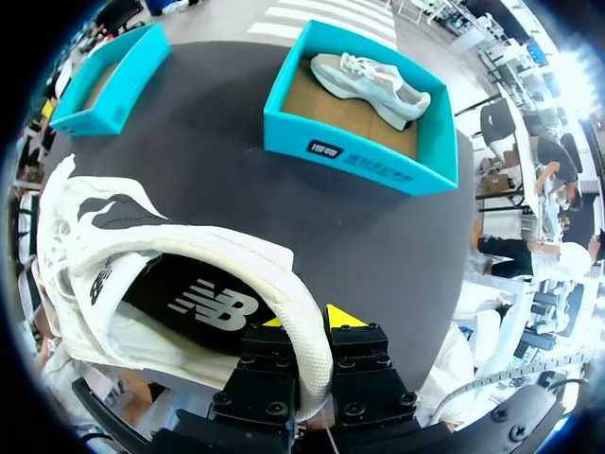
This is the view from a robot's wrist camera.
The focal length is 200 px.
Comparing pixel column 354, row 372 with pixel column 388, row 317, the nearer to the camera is pixel column 354, row 372.
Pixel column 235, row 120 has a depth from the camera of 343 mm.
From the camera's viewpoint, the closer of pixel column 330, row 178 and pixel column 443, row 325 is pixel column 330, row 178.
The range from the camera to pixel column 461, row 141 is 515 mm.
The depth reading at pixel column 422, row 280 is 468 mm.
